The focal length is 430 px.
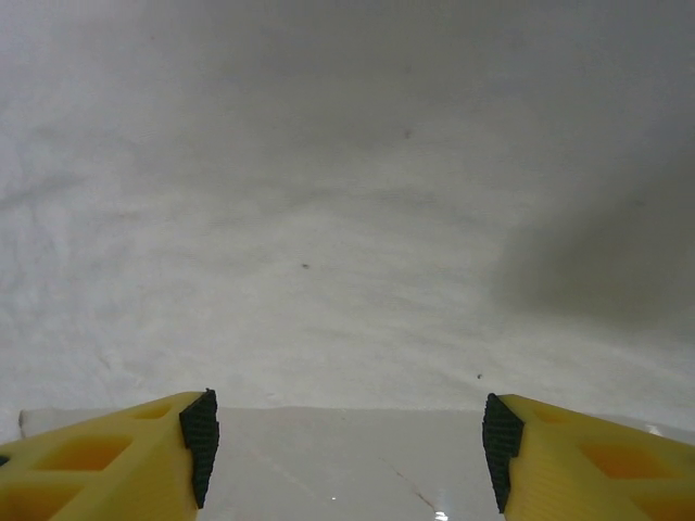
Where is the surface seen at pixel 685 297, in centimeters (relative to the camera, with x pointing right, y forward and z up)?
(7.0, 8.6, -0.8)

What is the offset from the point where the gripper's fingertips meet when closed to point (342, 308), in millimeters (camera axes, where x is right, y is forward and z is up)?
(-2, 31, 20)

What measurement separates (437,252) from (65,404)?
27.0cm

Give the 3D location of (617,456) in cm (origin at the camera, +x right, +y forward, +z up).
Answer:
(4.5, 7.1, -3.3)

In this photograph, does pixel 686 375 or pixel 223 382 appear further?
pixel 223 382

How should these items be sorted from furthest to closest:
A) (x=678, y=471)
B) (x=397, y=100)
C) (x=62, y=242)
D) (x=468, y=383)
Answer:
(x=62, y=242)
(x=468, y=383)
(x=397, y=100)
(x=678, y=471)

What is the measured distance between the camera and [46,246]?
0.167 m

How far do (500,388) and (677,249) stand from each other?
0.057m

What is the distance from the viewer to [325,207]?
4.21 inches

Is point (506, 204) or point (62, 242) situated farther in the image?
point (62, 242)

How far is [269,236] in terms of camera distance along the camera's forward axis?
0.119 meters

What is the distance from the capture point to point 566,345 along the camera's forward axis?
0.104 meters

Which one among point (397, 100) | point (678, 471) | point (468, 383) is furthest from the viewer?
point (468, 383)

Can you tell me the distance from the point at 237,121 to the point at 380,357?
0.258 ft

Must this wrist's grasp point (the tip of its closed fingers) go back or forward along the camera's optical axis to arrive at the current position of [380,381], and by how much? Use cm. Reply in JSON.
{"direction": "forward", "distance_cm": 4.4}

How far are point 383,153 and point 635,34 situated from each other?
0.047m

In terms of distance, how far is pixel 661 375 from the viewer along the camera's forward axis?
9.9cm

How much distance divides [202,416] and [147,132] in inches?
2.99

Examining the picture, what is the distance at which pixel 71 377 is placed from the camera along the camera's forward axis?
23.4 cm

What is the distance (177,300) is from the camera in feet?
0.503

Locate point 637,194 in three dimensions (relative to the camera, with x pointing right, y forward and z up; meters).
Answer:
(0.055, 0.079, 0.012)

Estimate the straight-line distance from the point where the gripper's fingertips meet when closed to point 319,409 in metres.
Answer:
0.071

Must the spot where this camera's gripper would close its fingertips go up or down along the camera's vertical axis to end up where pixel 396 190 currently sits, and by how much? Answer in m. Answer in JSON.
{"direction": "up", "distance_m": 0.050}

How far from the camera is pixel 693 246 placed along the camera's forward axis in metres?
0.081

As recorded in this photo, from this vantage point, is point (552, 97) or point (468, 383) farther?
point (468, 383)

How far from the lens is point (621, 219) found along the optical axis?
0.271 ft
